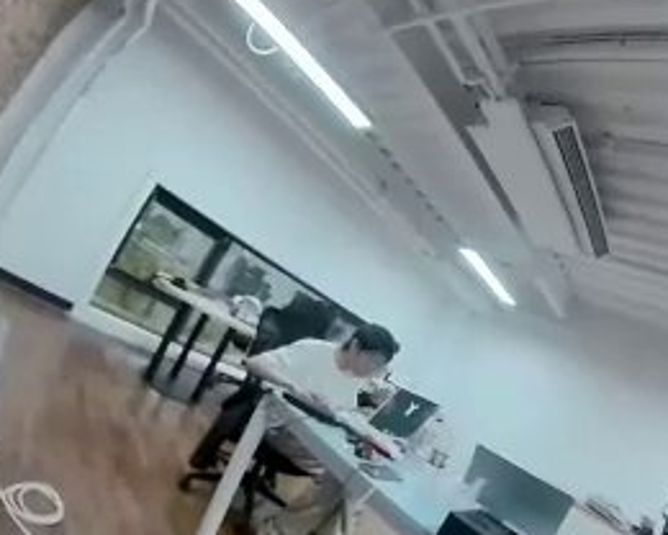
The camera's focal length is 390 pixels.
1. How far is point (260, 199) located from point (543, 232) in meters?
~2.58 metres
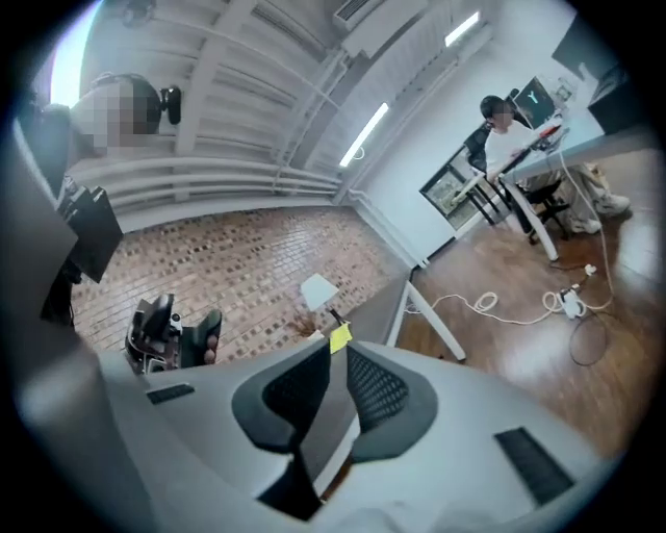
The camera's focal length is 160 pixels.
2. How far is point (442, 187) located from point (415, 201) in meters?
~0.67 metres
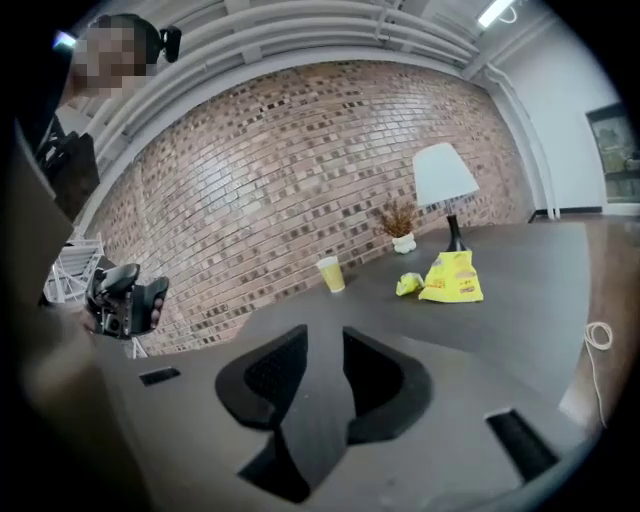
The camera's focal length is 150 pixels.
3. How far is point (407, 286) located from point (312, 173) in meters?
~0.77 metres
